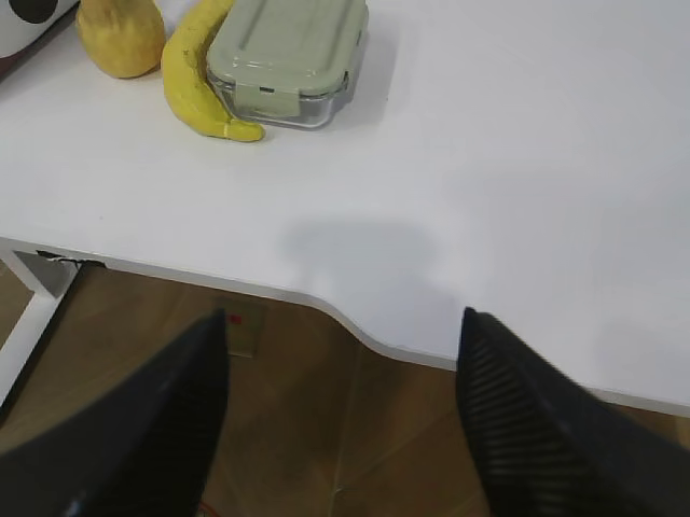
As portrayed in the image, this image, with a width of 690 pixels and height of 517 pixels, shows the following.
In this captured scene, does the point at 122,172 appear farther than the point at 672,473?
Yes

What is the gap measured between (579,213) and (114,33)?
1.218ft

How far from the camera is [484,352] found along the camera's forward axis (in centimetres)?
10.2

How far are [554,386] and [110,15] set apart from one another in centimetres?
42.3

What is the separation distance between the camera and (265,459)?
3.586 feet

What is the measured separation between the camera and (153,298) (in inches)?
49.22

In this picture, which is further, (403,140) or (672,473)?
(403,140)

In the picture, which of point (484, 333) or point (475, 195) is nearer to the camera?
point (484, 333)

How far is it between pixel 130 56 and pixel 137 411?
40.9cm

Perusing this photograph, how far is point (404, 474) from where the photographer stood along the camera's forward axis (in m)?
1.087

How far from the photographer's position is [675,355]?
32.5 centimetres

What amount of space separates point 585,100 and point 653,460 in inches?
17.08

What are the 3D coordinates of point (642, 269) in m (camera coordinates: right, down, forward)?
(0.197, 0.021, 0.357)

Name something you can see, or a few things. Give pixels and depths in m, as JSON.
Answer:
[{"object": "banana", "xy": [199, 81], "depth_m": 0.394}]

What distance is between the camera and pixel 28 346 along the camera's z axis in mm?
1154

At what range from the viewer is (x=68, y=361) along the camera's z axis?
3.806 feet

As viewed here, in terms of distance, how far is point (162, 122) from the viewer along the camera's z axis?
0.412 meters

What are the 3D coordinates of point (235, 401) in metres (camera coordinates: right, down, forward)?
(-0.245, 0.355, 1.161)
